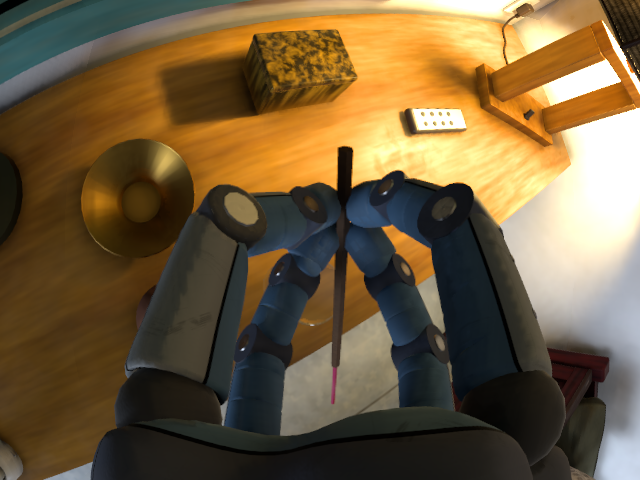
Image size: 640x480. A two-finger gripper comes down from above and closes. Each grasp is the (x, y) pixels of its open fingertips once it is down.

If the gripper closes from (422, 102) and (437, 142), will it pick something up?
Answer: Yes

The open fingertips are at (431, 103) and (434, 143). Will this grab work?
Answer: Yes

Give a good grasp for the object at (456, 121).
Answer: [[429, 104], [441, 140]]

